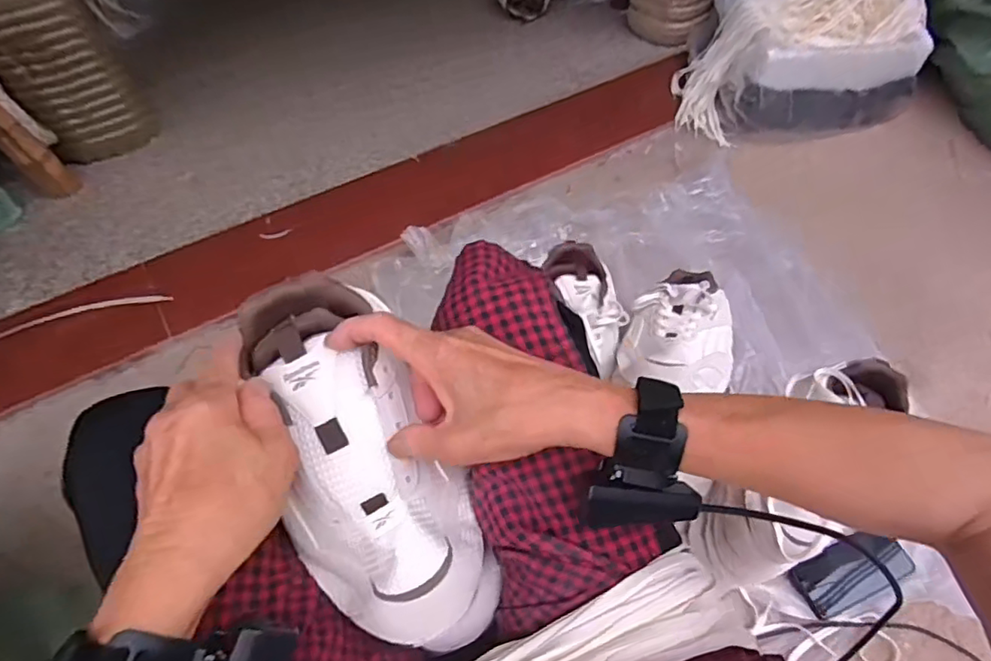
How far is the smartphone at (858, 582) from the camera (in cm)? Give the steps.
Opposite edges: (809, 608), (901, 545)
True size parallel to the image plane ≈ 14.4 cm
Size in the image = √((901 − 809)² + (608 − 545)²) = 112 px
Focal length ≈ 570 px
Depth = focal length × true size / size in the image = 570 × 14.4 / 112 = 73.3 cm
